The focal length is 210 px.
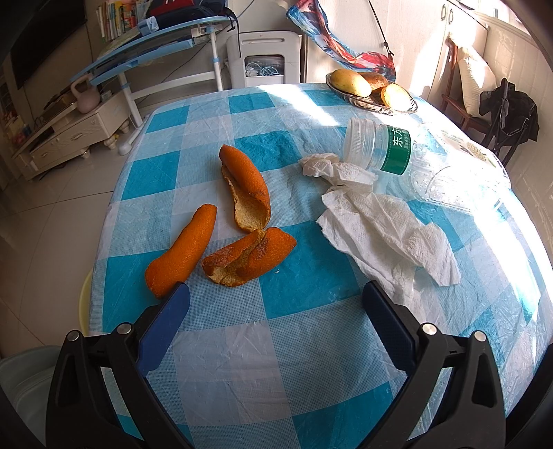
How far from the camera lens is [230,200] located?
0.150 meters

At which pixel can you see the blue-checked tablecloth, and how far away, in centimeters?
(277, 345), 9.6 centimeters

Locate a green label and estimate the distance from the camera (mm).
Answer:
(391, 149), 126 mm

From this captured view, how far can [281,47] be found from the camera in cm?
75.0

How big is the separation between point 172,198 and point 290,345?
134 mm

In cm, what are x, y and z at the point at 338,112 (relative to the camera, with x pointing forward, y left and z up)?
(22.7, -7.8, 13.6)

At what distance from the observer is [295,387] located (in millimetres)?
82

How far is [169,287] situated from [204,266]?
24 millimetres

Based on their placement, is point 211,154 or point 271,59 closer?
point 211,154

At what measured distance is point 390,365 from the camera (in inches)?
3.29

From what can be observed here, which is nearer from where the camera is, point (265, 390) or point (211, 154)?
point (265, 390)

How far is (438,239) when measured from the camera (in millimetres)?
109

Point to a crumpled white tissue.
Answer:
(380, 228)

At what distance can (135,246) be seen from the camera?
0.128 meters

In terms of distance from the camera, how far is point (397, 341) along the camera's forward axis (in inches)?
2.64

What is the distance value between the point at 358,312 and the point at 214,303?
0.080m

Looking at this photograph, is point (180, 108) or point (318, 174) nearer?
point (318, 174)

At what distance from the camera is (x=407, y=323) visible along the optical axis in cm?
6.7

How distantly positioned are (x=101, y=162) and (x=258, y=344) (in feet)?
4.561

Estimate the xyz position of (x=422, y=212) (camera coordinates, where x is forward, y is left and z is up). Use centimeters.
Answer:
(14.2, -11.9, 0.9)
